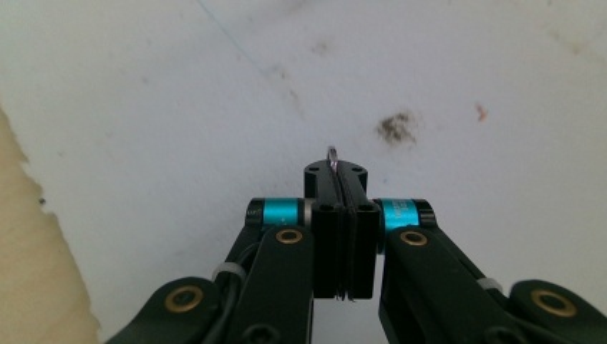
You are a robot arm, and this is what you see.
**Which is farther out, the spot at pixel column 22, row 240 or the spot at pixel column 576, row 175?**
the spot at pixel column 576, row 175

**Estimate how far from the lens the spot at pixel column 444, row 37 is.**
about 20.8 cm

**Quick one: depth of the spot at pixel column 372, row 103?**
about 18.5 cm

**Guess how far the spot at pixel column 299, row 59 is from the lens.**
about 19.6 cm

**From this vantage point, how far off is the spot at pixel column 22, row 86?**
about 18.1 cm

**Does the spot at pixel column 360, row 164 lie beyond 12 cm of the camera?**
yes

